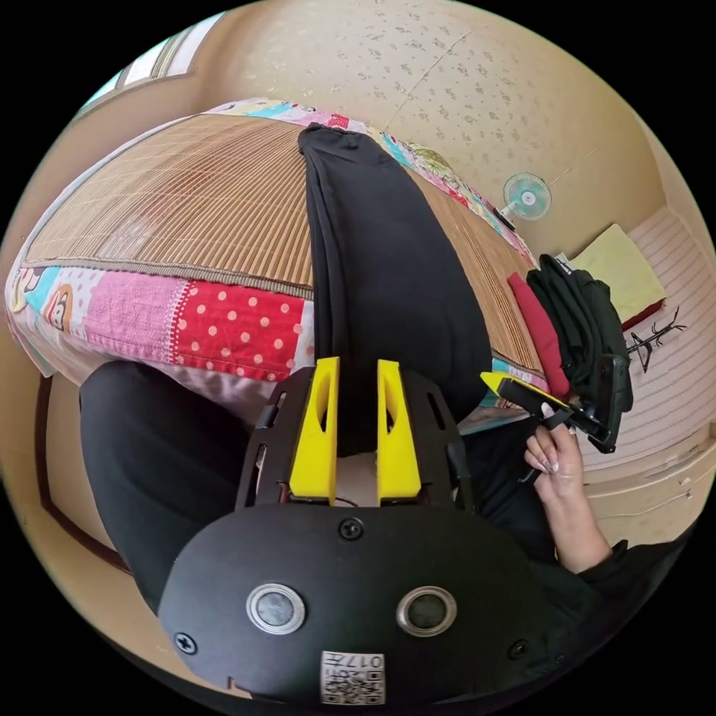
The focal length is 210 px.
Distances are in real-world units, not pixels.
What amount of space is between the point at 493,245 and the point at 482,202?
1.057 m

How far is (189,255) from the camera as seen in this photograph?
0.175m

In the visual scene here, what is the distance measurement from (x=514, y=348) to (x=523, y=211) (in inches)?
69.11

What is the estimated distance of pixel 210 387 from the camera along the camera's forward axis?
0.697 ft

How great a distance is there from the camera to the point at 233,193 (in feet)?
0.788

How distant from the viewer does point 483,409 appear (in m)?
0.397

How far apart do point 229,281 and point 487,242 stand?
98.0cm

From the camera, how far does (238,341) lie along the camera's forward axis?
0.623ft

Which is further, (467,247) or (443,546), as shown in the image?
(467,247)

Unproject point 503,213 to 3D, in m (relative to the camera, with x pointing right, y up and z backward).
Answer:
(1.270, 1.361, -1.334)

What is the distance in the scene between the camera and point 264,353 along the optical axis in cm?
20.2

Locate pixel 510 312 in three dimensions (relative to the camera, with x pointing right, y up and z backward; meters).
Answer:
(0.431, 0.154, -0.512)

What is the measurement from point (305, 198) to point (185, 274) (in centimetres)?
25.2

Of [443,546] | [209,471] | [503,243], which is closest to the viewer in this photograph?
[443,546]

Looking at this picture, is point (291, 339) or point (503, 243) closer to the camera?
point (291, 339)

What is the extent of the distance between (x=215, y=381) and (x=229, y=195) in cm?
30.5

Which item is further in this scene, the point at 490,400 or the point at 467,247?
the point at 467,247

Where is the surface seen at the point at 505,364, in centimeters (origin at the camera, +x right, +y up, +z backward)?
(29.8, 0.4, -38.0)

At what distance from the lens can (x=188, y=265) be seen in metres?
0.171

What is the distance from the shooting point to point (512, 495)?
375 millimetres

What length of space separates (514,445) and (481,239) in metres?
0.777

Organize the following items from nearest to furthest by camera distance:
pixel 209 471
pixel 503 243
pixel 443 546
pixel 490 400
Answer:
1. pixel 443 546
2. pixel 209 471
3. pixel 490 400
4. pixel 503 243

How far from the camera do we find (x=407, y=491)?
6.1cm
